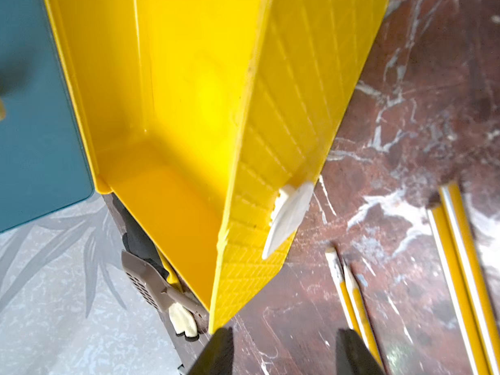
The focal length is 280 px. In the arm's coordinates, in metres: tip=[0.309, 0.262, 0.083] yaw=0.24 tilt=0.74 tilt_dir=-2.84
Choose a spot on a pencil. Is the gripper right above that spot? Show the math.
Pencil: pixel (353, 290)
Going straight down, the gripper lands at: (384, 230)
Offset right in the picture: about -0.009 m
Offset up in the picture: about -0.044 m
Picture right, in the arm's axes = (cos(yaw), sin(yaw)) = (cos(0.24), sin(0.24)) = (0.971, 0.238)
Picture up, in the arm's axes = (-sin(yaw), cos(yaw)) = (-0.238, 0.971)
Move = offset right * picture right + offset up * picture up = -0.009 * (0.971, 0.238) + (-0.044) * (-0.238, 0.971) = (0.002, -0.045) m
Target = tip + move = (0.309, 0.262) + (0.002, -0.045) = (0.311, 0.217) m
Distance to move = sqrt(0.002^2 + (-0.045)^2) = 0.045 m
Lined up (within 0.02 m)? 0.045 >= 0.02, so no
